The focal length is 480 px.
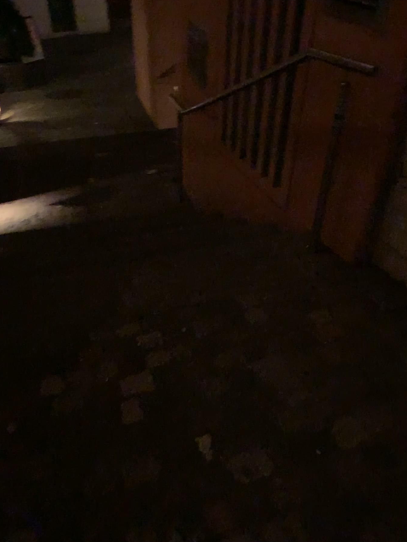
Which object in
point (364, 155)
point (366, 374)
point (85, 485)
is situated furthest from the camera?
point (364, 155)

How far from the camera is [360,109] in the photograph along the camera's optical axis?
186cm

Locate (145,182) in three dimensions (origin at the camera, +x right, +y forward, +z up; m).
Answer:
(-0.55, 4.53, 0.83)

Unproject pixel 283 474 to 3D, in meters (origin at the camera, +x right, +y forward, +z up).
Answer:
(0.22, 1.35, -0.56)

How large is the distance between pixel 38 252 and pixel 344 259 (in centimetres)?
172

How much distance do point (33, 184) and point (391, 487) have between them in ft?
13.3

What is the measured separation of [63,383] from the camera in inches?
65.0

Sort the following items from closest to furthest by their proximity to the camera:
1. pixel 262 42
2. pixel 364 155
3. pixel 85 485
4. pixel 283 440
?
pixel 85 485 < pixel 283 440 < pixel 364 155 < pixel 262 42

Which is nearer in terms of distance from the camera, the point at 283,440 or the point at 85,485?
the point at 85,485

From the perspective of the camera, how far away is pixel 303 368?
168 cm

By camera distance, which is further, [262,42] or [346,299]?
[262,42]

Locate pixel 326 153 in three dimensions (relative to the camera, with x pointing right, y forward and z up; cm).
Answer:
(54, 213, 52)

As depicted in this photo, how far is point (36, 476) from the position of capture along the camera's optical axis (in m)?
1.36

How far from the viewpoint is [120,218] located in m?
3.69

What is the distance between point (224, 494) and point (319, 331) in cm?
76

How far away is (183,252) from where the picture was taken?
7.73 ft

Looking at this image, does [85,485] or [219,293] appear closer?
[85,485]

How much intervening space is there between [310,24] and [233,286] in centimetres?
118

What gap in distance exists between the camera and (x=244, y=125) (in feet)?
9.38

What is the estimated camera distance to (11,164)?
4.81 m

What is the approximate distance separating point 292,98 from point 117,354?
1.45m

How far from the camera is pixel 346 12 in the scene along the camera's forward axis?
1.94 m

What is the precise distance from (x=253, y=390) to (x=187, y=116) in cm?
224
